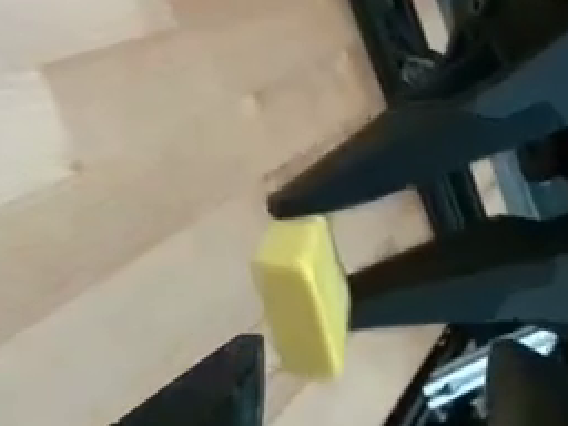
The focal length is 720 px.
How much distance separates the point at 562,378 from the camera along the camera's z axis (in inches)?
3.47

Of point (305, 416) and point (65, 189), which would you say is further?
point (305, 416)

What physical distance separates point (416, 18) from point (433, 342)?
0.885ft

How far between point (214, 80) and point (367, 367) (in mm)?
216

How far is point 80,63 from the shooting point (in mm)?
339

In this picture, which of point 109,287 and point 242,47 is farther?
point 242,47

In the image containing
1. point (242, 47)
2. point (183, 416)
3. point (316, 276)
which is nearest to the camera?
point (183, 416)

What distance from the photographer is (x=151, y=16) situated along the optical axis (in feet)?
1.26

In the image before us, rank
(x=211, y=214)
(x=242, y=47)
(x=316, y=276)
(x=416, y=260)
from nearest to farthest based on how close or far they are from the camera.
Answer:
(x=316, y=276), (x=416, y=260), (x=211, y=214), (x=242, y=47)

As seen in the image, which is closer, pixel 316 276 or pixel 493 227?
pixel 316 276

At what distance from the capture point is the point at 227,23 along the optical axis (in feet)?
1.43

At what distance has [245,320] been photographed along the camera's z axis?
393 mm

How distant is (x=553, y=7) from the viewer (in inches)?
6.13

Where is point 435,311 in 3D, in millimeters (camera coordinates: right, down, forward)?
(32, 21, 150)

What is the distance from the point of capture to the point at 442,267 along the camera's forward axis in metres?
0.15

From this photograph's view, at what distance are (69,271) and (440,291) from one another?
0.668 ft

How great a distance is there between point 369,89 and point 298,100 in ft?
0.35

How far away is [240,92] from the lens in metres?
0.43

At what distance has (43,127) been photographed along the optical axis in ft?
1.03

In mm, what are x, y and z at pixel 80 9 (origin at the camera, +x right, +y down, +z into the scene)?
(-96, -96, 346)

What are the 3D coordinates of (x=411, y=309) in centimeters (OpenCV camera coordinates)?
(2.7, 2.0, 14.8)

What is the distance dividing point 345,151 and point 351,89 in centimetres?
40.5

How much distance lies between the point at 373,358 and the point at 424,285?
1.184ft
